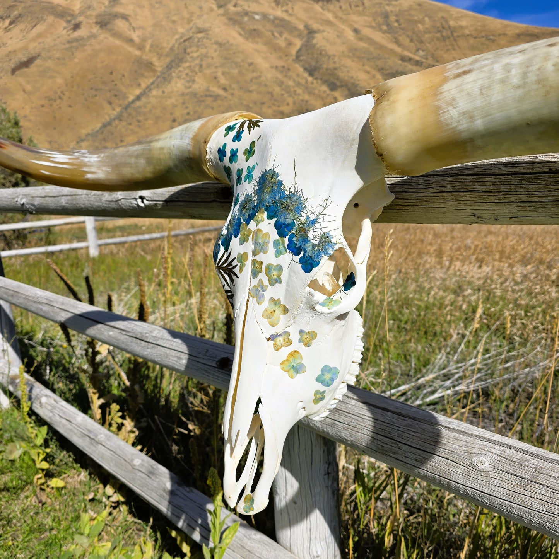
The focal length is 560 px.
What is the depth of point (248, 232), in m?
0.730
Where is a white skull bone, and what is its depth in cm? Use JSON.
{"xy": [291, 274], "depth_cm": 67.1}
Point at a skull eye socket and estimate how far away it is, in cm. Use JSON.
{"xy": [332, 273], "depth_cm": 70.6}
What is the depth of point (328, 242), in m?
0.650
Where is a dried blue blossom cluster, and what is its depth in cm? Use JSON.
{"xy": [281, 215], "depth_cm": 68.7}
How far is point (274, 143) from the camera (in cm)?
72.2
